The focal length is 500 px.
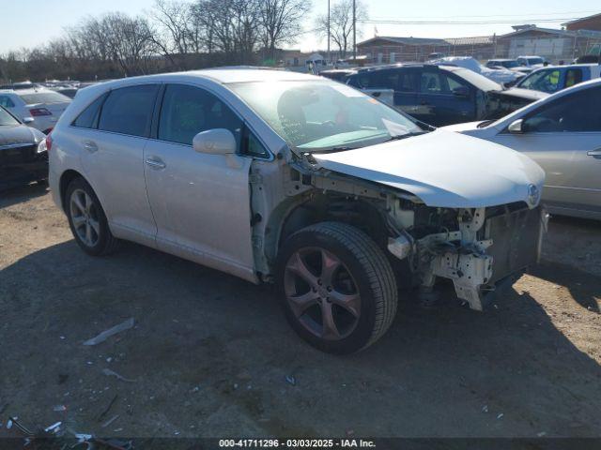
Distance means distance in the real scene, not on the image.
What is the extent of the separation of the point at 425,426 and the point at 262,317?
1565 mm

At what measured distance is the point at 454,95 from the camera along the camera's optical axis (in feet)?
31.6

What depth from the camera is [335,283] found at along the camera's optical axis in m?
3.18

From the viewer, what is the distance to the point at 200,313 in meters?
3.91

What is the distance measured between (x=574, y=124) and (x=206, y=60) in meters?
45.1

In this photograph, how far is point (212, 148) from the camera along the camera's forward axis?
10.8ft

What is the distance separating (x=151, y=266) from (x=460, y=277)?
308 centimetres

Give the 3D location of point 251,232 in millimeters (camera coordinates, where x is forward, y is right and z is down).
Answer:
(3469, -340, 55)

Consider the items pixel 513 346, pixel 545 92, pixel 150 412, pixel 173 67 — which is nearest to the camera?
pixel 150 412

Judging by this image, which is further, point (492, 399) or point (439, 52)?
point (439, 52)

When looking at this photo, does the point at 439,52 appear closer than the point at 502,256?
No

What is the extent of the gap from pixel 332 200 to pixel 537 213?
142 cm

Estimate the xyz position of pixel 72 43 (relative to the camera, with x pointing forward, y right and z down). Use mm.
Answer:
(53969, -24458, -19516)

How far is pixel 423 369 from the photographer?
3105 millimetres

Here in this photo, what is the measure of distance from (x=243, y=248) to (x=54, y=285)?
207 cm

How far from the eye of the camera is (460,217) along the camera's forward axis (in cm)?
294

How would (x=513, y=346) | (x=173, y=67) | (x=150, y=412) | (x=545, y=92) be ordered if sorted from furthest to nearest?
(x=173, y=67) → (x=545, y=92) → (x=513, y=346) → (x=150, y=412)

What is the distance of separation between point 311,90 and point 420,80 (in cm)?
674

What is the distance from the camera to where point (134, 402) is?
113 inches

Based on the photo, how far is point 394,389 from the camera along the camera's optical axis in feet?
9.59

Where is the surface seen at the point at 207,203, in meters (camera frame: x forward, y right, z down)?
(3.65, -0.68, -0.15)

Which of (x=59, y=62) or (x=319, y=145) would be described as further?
(x=59, y=62)

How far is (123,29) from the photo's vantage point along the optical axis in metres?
51.3
